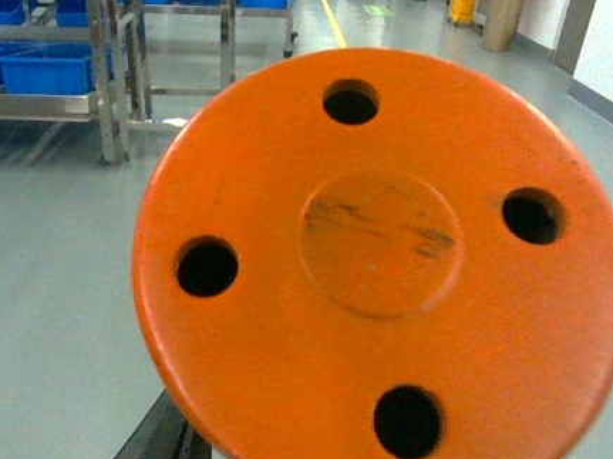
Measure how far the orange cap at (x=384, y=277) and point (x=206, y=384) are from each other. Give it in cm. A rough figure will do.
roughly 3 centimeters
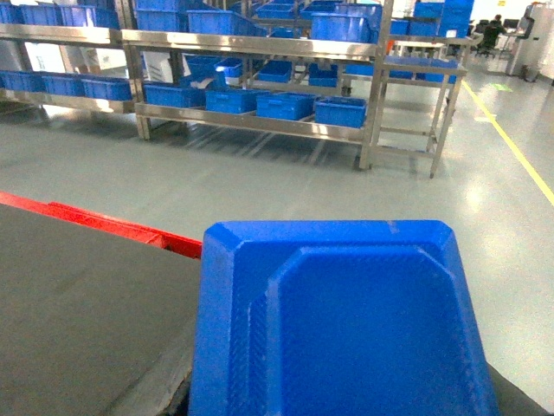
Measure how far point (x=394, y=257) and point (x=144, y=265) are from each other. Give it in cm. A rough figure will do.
roughly 42 centimeters
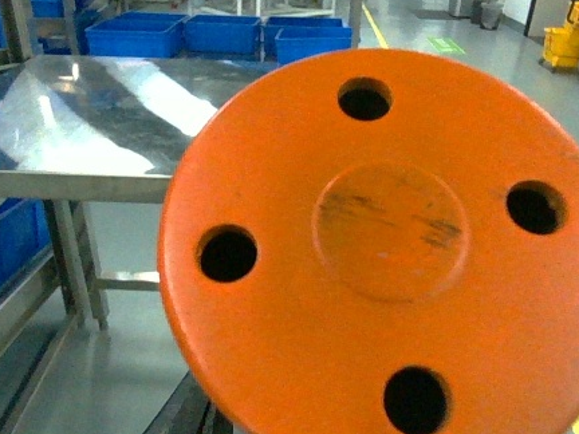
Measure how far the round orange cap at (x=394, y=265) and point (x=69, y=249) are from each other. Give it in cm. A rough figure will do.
roughly 144 centimeters
